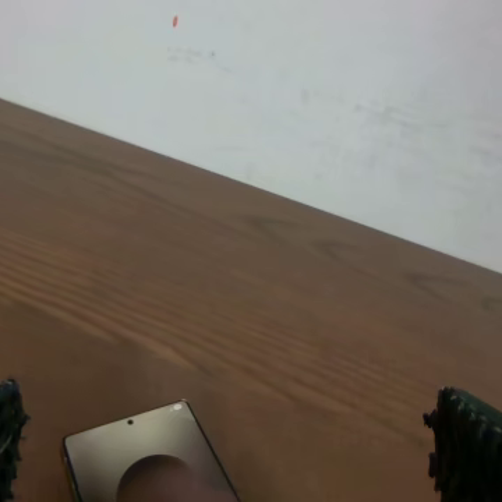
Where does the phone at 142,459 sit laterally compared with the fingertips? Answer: 50 mm to the left, more or less.
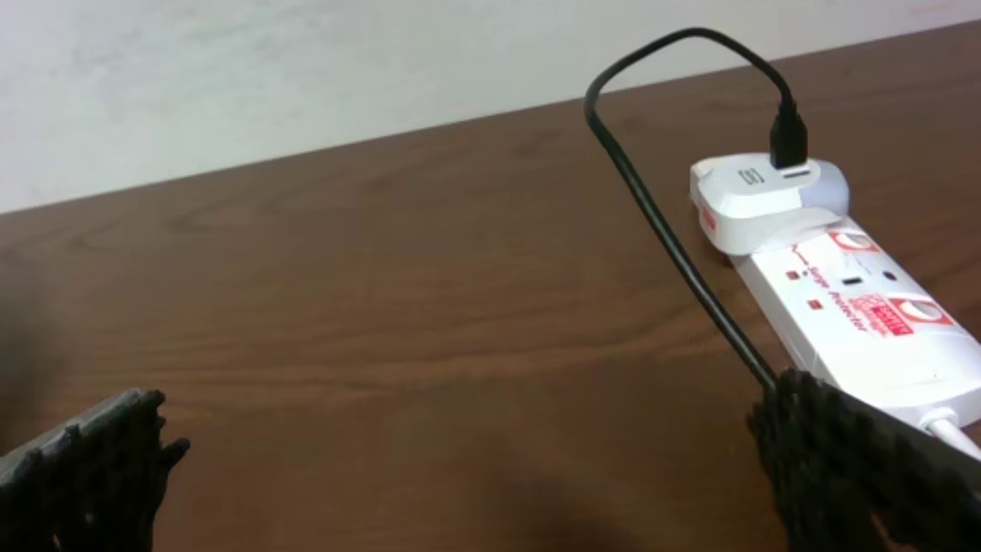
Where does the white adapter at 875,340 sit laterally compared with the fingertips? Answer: 183 mm to the right, more or less.
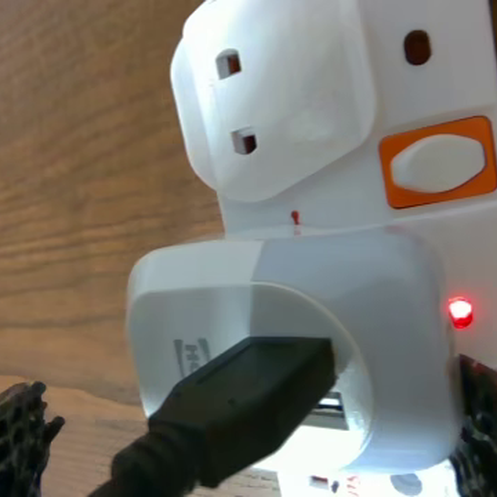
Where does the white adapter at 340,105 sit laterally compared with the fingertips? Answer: 24 mm to the right, more or less.
